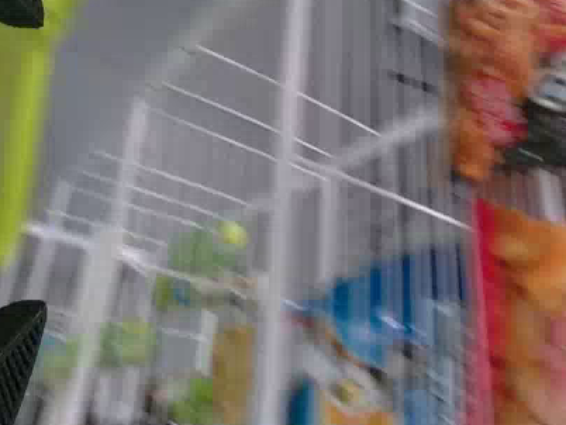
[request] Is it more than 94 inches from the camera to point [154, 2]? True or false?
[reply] False
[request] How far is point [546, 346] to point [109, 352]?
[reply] 23.1 inches
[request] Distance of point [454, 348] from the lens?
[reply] 15.1 inches
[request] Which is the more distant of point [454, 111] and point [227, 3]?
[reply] Point [227, 3]
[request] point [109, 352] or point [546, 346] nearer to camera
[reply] Point [546, 346]
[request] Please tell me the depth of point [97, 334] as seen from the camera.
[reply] 19.0 inches
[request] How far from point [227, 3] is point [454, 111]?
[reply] 7.8 inches
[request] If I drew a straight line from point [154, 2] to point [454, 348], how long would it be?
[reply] 53.9 inches
